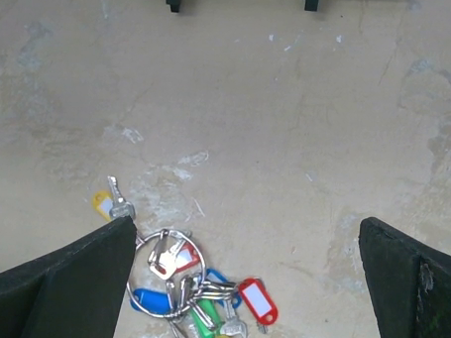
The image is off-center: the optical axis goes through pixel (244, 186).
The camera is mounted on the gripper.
Prompt: quick one: x, y, z of the red-tagged key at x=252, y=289 from the camera in inches? axes x right, y down, z forward.
Response: [0.3, 3.9, 14.8]

Prompt: where is the yellow tag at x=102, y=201 relative to the camera? answer as x, y, z in inches, using x right, y down, z forward.
Response: [-5.9, 0.6, 16.1]

